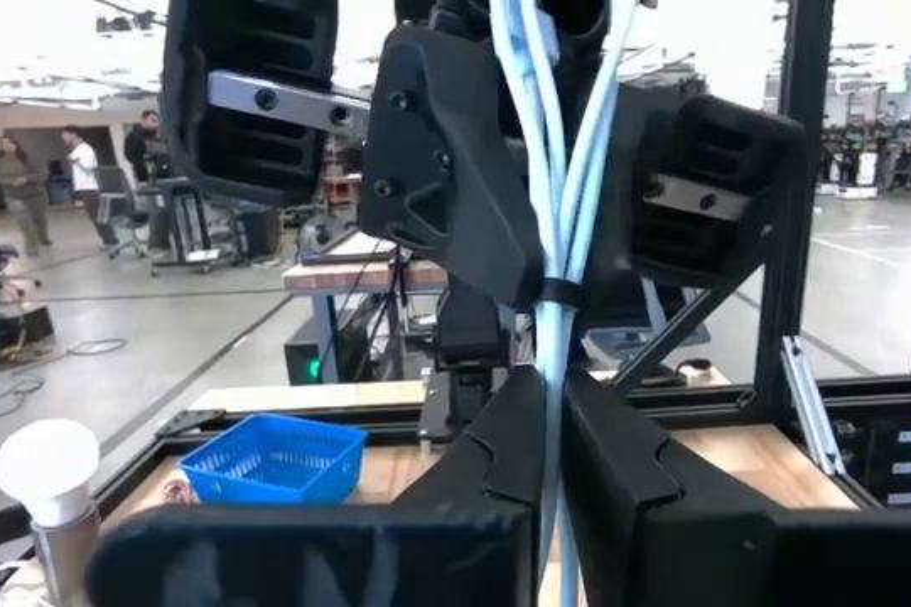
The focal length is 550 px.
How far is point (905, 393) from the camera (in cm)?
69.2
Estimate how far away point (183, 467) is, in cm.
52.2
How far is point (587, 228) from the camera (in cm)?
10.8
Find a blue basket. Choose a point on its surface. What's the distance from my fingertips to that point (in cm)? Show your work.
Where the fingertips would meet: at (550, 404), depth ~ 11.0 cm
Blue basket: at (280, 461), depth ~ 62.3 cm
Forward = object depth - fingertip depth = 62.3 - 11.0 = 51.3 cm
Right of the fingertips ~ -26.0 cm
Down from the fingertips ~ 15.5 cm
Total distance = sqrt(forward**2 + right**2 + down**2) = sqrt(51.3**2 + (-26.0)**2 + 15.5**2) = 59.6 cm
